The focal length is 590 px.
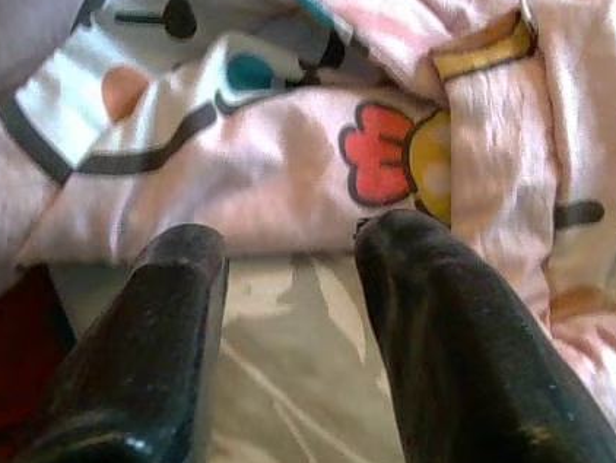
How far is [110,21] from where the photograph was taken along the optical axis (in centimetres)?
26.0

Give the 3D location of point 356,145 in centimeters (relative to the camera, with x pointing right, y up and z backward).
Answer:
(2.0, 3.7, -25.2)

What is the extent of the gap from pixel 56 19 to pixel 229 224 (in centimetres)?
12.6

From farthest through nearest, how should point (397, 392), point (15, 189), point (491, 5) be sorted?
1. point (491, 5)
2. point (15, 189)
3. point (397, 392)

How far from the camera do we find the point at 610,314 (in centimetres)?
23.3

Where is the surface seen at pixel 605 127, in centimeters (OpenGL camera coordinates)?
(11.9, 4.2, -23.8)

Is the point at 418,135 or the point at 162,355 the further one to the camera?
the point at 418,135

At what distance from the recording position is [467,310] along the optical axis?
0.07 meters

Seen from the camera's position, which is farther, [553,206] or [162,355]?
[553,206]

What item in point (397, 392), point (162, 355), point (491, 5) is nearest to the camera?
point (162, 355)

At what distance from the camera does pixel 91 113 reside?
0.24 meters

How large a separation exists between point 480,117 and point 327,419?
13.5 centimetres

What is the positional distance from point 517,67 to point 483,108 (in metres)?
0.03

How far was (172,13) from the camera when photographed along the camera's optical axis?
0.26 meters

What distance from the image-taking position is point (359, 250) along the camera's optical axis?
0.11 m

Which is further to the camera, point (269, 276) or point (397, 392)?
point (269, 276)

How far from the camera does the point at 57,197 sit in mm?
229

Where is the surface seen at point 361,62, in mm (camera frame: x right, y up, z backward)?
(24, 79, -273)

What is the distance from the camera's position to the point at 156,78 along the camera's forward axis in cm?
25.2

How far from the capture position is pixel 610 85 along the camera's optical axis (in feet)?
0.79

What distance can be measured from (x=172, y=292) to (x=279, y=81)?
0.21 meters

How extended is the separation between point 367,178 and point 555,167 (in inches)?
2.98

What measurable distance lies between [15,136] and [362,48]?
152 mm
